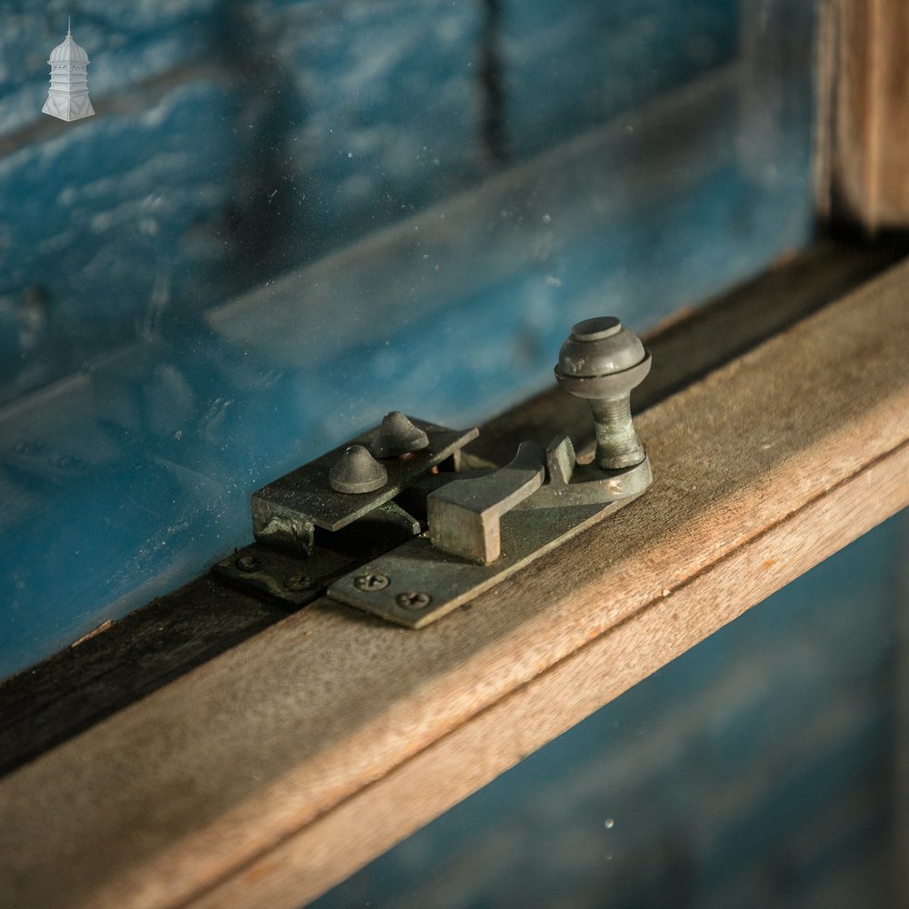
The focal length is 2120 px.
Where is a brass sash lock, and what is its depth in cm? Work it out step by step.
Location: (447, 505)
Endpoints: (233, 582), (629, 422)
Size in the image = sqrt((629 - 233)^2 + (582 - 422)^2) = 427 px
True size: about 7.0 cm
Distance from the camera = focal length * true size / size in the image = 2120 * 7.0 / 427 = 34.8 cm
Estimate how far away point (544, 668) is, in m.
0.329
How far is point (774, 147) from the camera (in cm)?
44.4
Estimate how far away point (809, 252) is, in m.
0.458
